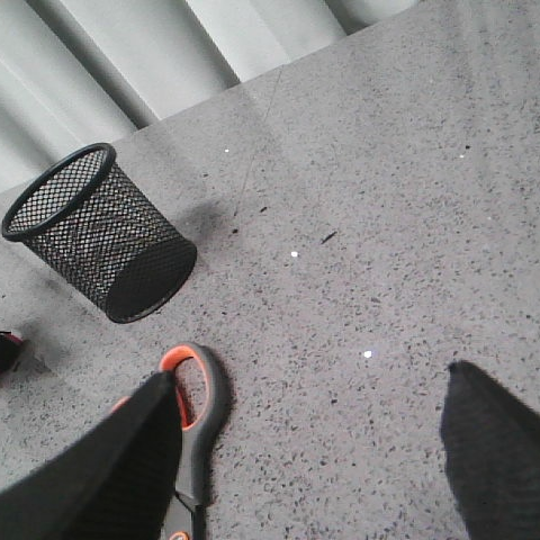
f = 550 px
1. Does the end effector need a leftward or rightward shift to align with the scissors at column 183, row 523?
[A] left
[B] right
A
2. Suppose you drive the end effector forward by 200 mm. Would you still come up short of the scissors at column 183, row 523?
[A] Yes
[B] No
B
